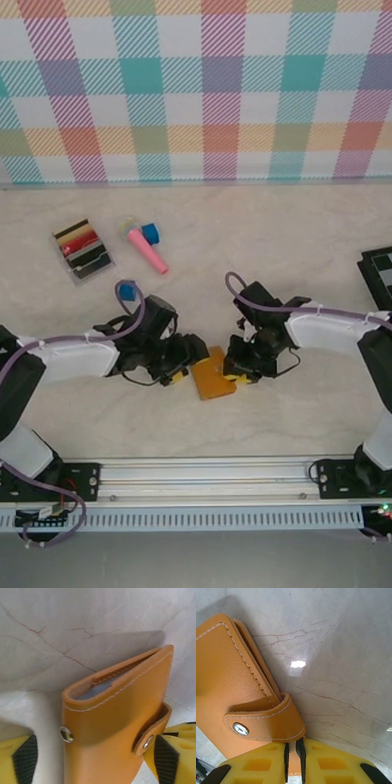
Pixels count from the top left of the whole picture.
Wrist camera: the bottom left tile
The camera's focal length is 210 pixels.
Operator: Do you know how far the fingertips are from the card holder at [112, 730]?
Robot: 0.010 meters.
